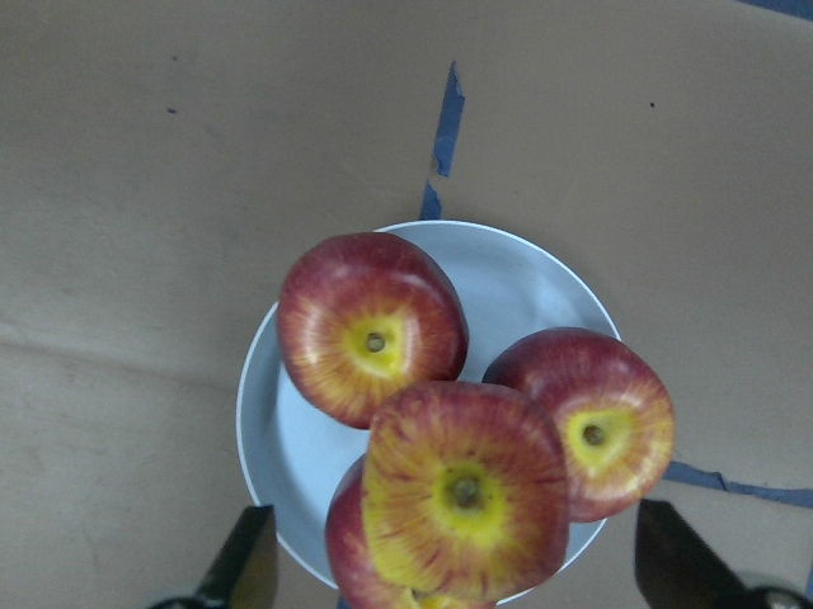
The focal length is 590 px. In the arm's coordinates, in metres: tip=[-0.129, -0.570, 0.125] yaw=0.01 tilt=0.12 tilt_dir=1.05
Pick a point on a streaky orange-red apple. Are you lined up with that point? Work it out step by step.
Streaky orange-red apple: pixel (464, 500)
Going straight down, the gripper lands at: (453, 518)
Error right in the picture ≈ 0.003 m
Error up in the picture ≈ 0.004 m
Picture right, in the arm's axes = (cos(yaw), sin(yaw)) = (cos(0.01), sin(0.01)) = (1.000, 0.010)
Picture up, in the arm's axes = (-sin(yaw), cos(yaw)) = (-0.010, 1.000)
Move = error right × picture right + error up × picture up = 0.003 × (1.000, 0.010) + 0.004 × (-0.010, 1.000) = (0.003, 0.004) m
Goal = tip + move = (-0.129, -0.570) + (0.003, 0.004) = (-0.126, -0.566) m
Length of the move = √(0.003² + 0.004²) = 0.005 m
Lined up (within 0.02 m)? 0.005 < 0.02, so yes
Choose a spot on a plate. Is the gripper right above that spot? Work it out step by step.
Plate: pixel (515, 288)
Going straight down, the gripper lands at: (453, 518)
Error right in the picture ≈ 0.046 m
Error up in the picture ≈ 0.066 m
Picture right, in the arm's axes = (cos(yaw), sin(yaw)) = (cos(0.01), sin(0.01)) = (1.000, 0.010)
Picture up, in the arm's axes = (-sin(yaw), cos(yaw)) = (-0.010, 1.000)
Move = error right × picture right + error up × picture up = 0.046 × (1.000, 0.010) + 0.066 × (-0.010, 1.000) = (0.045, 0.066) m
Goal = tip + move = (-0.129, -0.570) + (0.045, 0.066) = (-0.084, -0.504) m
Length of the move = √(0.045² + 0.066²) = 0.080 m
Lined up (within 0.02 m)? 0.080 ≥ 0.02, so no
